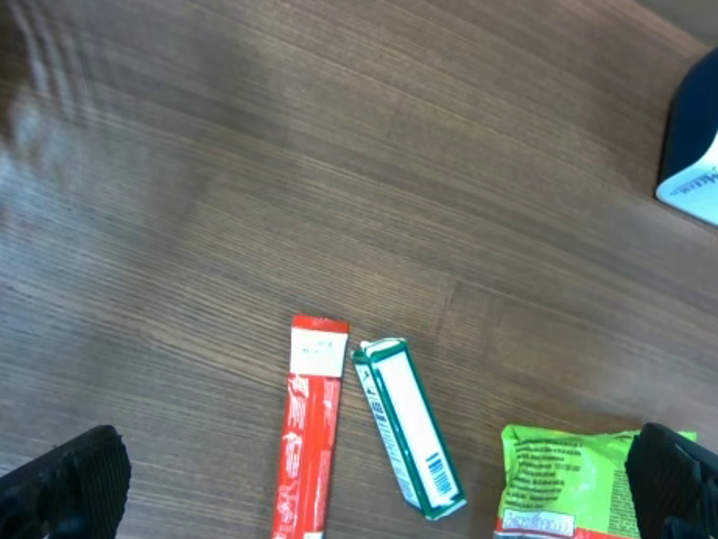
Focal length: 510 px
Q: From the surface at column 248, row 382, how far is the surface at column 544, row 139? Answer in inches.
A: approximately 10.3 inches
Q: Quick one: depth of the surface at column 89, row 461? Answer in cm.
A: approximately 8.5 centimeters
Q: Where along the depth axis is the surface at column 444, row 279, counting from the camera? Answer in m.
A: approximately 0.324 meters
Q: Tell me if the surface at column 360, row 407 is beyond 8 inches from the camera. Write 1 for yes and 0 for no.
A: 1
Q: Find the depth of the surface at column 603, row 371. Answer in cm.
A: approximately 34.4 centimeters
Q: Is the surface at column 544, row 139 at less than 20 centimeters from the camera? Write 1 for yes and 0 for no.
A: 0
